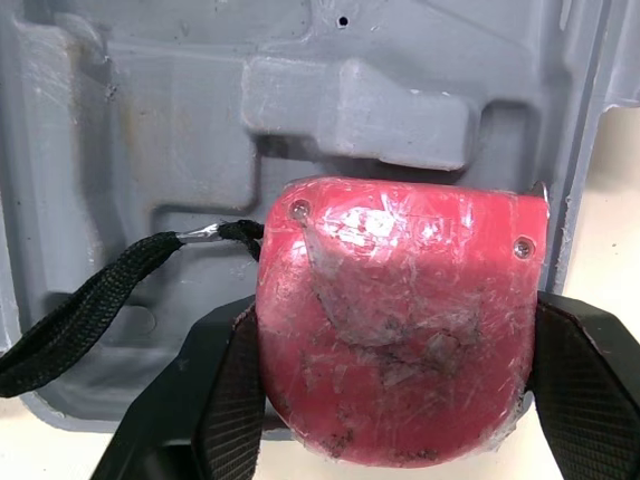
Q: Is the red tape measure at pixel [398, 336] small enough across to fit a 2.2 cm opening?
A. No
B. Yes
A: A
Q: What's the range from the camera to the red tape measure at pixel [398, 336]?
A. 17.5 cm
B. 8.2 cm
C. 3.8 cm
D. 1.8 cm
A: B
